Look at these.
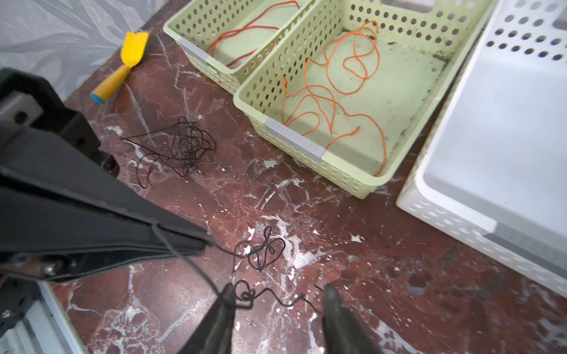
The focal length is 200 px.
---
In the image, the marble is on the right.
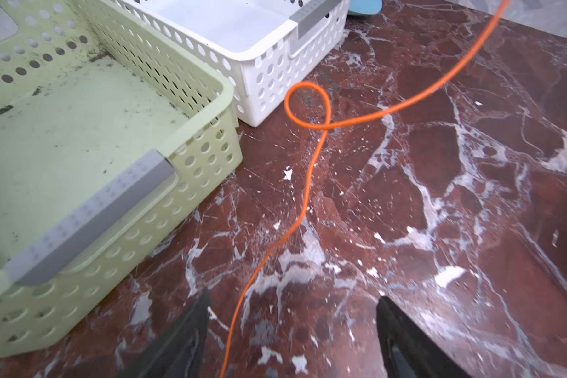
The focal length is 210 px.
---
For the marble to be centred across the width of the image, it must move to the left.
